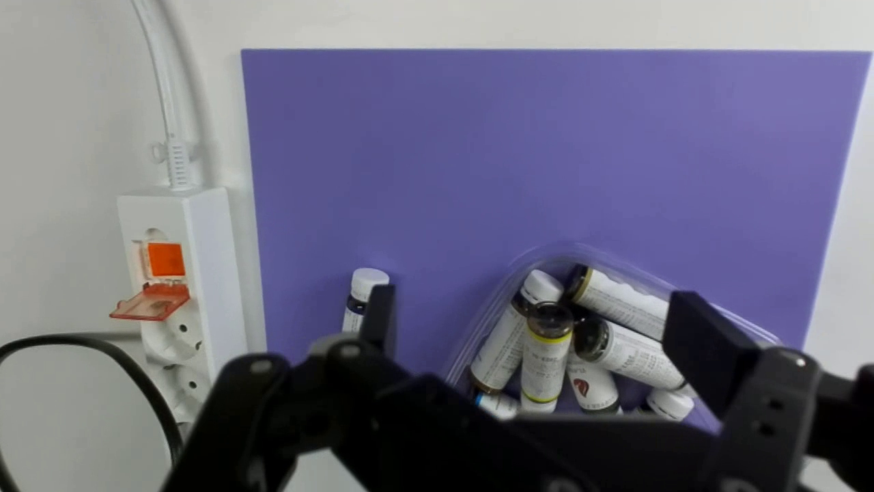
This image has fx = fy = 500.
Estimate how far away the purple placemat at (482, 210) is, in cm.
28.2
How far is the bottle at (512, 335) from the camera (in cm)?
30.1
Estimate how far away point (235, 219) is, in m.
0.323
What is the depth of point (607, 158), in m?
0.274
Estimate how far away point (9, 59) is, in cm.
31.8
